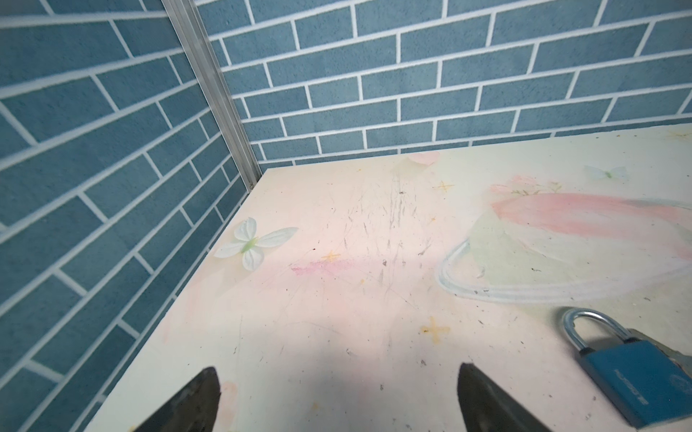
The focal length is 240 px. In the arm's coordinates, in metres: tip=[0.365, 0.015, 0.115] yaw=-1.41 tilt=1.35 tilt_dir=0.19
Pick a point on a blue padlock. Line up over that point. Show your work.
Blue padlock: pixel (623, 375)
Going straight down, the gripper lands: below the picture
Error right in the picture ≈ 0.174 m
Error up in the picture ≈ 0.024 m
Picture right, in the arm's axes = (cos(yaw), sin(yaw)) = (cos(-1.41), sin(-1.41)) = (0.160, -0.987)
Picture up, in the arm's axes = (-sin(yaw), cos(yaw)) = (0.987, 0.160)
Move = error right × picture right + error up × picture up = 0.174 × (0.160, -0.987) + 0.024 × (0.987, 0.160) = (0.052, -0.168) m
New position = tip + move = (0.365, 0.015) + (0.052, -0.168) = (0.417, -0.153) m
Distance to move = √(0.052² + (-0.168)²) = 0.176 m
Lined up already (within 0.02 m)? 0.176 ≥ 0.02, so no
